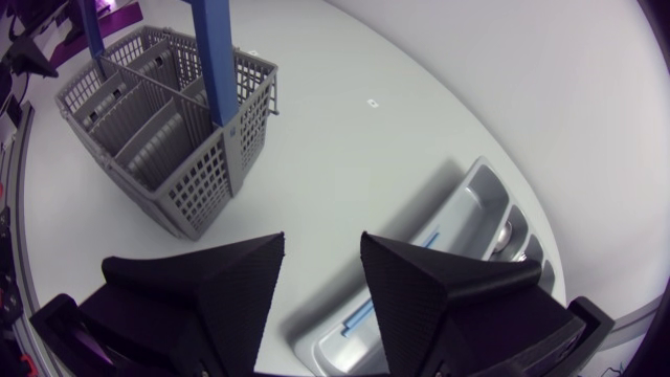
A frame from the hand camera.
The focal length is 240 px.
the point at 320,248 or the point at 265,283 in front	point at 265,283
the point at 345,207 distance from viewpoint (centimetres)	27.3
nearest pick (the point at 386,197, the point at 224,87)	point at 224,87
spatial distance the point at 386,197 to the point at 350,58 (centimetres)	31.1
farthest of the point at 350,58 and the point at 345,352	point at 350,58
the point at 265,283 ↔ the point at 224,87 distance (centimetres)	10.8
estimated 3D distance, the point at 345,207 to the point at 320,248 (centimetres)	5.8
